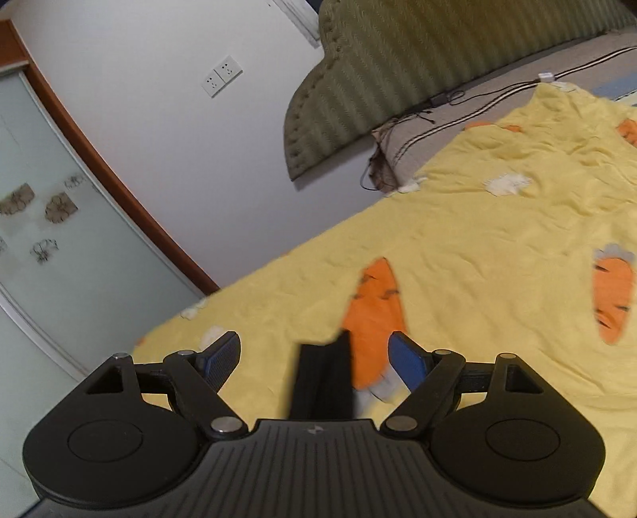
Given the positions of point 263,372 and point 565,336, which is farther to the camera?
point 263,372

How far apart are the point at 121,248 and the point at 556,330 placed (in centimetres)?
154.2

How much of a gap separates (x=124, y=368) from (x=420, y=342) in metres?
0.240

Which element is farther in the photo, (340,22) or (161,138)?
(161,138)

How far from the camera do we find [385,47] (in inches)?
32.47

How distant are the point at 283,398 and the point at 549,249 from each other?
319 mm

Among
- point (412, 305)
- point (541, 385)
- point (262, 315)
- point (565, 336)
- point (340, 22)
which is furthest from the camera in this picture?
point (340, 22)

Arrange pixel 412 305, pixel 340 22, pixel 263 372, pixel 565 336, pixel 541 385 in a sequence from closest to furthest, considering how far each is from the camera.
pixel 541 385 → pixel 565 336 → pixel 412 305 → pixel 263 372 → pixel 340 22

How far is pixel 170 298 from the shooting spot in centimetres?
136.0

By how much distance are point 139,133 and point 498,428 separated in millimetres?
1511

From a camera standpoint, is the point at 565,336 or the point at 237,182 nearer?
the point at 565,336

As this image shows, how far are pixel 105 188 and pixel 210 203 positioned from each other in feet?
1.926

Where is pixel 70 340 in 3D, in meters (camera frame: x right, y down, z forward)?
(-0.959, 0.259, 0.816)

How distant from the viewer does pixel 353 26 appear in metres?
0.786

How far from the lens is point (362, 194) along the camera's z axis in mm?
1196

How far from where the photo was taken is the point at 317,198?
1.227 meters

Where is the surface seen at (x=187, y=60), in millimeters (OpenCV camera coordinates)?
(-554, -875, 907)

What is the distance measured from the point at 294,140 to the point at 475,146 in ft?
2.601

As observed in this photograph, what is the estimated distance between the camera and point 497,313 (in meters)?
0.224

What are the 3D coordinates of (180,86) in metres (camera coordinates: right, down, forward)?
(-0.592, -0.784, 0.971)

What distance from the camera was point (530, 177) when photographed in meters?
0.305

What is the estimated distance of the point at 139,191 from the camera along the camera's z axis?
4.061 ft

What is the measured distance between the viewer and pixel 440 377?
78 millimetres
